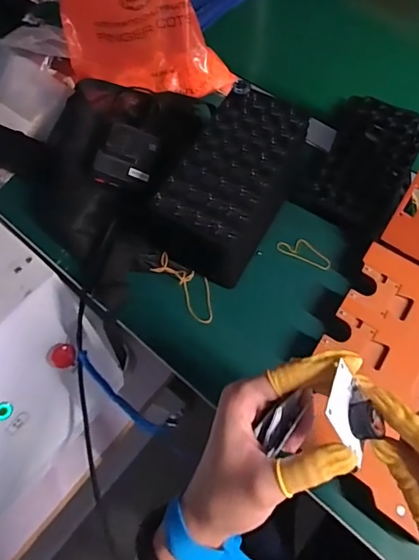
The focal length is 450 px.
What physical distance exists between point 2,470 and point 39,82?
506mm

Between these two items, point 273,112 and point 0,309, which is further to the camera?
point 0,309

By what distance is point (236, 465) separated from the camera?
0.318 meters

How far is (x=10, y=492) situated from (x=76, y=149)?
42.5cm

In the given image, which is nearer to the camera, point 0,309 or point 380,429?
point 380,429

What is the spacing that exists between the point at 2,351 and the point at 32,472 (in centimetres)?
16.0

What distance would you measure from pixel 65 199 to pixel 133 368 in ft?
0.878

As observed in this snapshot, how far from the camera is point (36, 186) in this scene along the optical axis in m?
0.601

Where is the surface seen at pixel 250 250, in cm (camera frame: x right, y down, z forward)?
(5.1, -4.3, 54.6)

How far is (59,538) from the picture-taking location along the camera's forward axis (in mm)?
980

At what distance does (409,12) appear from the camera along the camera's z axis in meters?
0.753

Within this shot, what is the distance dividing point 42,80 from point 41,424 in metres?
0.465

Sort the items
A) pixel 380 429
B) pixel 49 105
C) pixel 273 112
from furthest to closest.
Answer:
pixel 49 105 → pixel 273 112 → pixel 380 429

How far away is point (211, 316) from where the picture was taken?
0.543 metres

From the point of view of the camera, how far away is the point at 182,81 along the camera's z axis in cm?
60.4

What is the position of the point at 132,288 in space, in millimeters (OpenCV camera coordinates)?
(-86, 1, 532)

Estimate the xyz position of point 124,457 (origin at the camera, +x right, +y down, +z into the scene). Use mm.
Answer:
(-176, 355, 1071)

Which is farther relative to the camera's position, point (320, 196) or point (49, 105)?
point (49, 105)

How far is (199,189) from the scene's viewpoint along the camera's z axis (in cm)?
45.9

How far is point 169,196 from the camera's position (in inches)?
18.27

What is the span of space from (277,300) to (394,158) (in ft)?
0.781

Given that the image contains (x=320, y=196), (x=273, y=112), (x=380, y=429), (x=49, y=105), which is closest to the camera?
(x=380, y=429)

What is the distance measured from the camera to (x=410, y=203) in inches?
18.62
